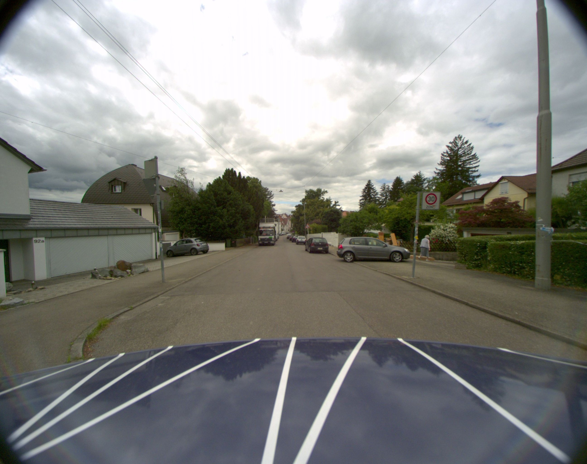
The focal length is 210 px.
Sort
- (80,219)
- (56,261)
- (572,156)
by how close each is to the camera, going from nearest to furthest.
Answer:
(56,261), (80,219), (572,156)

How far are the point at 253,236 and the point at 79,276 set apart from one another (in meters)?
29.0

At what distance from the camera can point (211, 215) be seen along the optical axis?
2313cm

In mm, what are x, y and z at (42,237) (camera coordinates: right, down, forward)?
(-12660, 144, 10352)

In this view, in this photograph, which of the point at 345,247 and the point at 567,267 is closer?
the point at 567,267

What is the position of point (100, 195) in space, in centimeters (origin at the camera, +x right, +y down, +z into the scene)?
(-2320, -458, 2467)

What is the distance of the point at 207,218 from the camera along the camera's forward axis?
77.5ft

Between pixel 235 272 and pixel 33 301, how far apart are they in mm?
5756

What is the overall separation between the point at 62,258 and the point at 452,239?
955 inches

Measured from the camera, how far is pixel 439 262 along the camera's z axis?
13107mm

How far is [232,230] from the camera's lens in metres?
24.1

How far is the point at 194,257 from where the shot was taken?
53.0 feet

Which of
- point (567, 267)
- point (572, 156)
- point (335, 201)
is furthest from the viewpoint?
point (335, 201)

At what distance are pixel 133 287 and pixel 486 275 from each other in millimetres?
12215

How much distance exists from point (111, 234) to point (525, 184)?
46539 mm

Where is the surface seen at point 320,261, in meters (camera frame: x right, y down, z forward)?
(1.53, 1.65, 12.35)

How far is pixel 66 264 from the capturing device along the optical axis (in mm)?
11365

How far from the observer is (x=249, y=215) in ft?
83.7

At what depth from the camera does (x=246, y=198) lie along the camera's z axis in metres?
26.5

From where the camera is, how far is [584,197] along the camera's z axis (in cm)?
1292

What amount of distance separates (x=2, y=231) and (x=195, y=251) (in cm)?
961

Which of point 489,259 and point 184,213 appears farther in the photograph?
point 184,213
